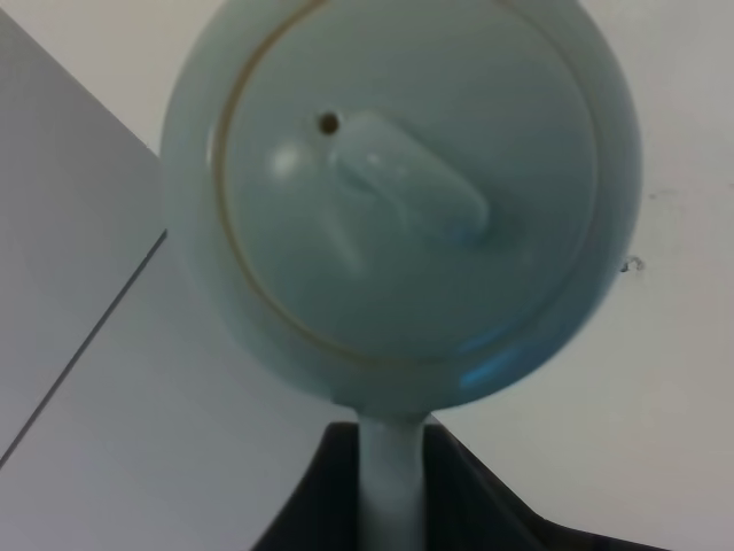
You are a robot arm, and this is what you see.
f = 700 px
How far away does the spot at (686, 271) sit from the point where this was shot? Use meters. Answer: about 0.268 m
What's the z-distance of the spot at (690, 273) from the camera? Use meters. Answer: about 0.267 m
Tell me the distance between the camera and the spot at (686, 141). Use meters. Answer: about 0.223 m
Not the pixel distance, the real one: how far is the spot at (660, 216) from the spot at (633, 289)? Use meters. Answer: about 0.041 m
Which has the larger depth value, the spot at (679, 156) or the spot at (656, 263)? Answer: the spot at (656, 263)
